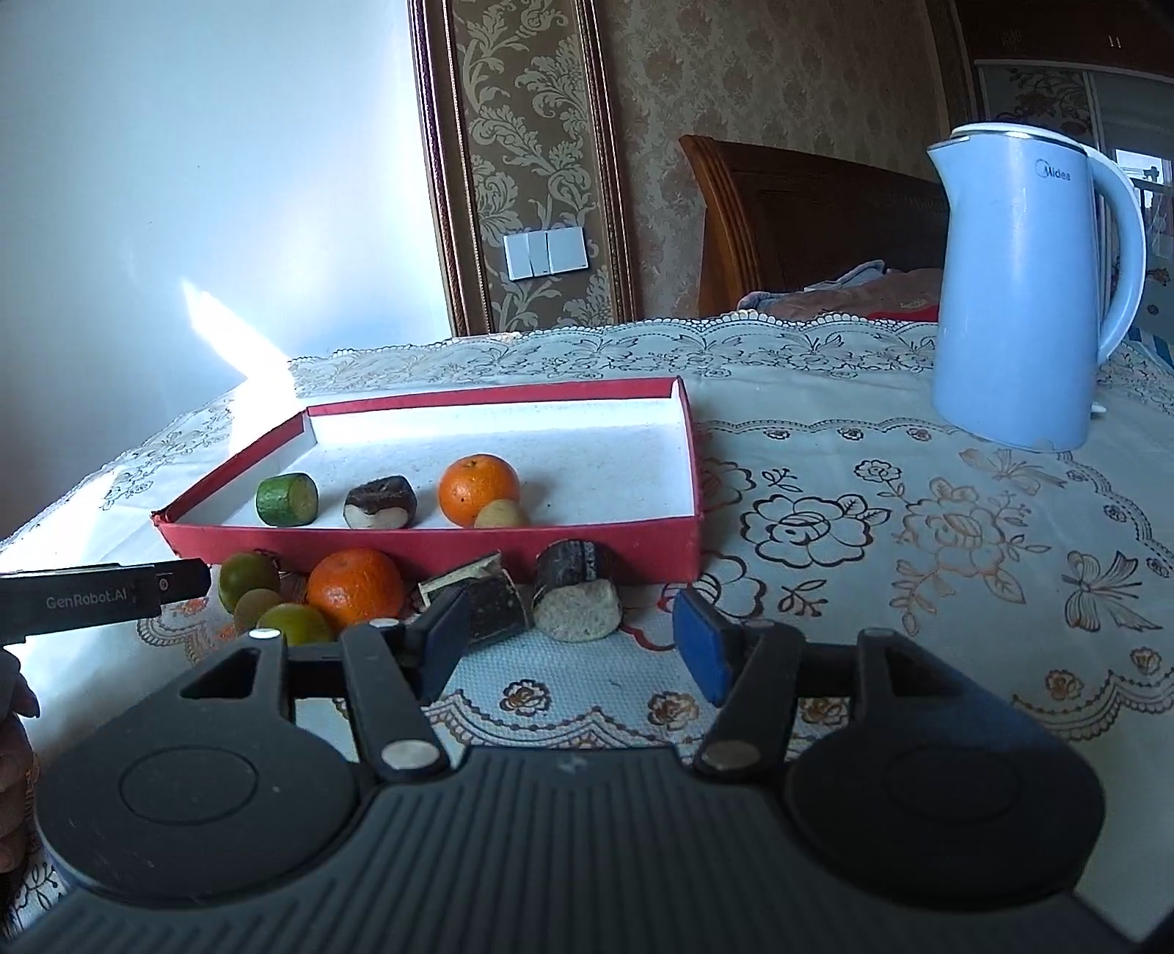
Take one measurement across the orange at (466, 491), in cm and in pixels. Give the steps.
Actual size ≈ 4.3 cm
Edges: (439, 506), (512, 468)
Apparent size = √((512 - 439)² + (506 - 468)²) = 82 px
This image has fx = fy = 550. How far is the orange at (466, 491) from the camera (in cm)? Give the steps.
Depth = focal length · actual size / apparent size = 550 · 4.3 / 82 = 28.8 cm
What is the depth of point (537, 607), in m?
0.199
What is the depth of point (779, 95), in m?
1.262
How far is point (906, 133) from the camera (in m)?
1.651
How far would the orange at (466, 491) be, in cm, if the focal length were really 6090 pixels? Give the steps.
Depth = focal length · actual size / apparent size = 6090 · 4.3 / 82 = 319.4 cm
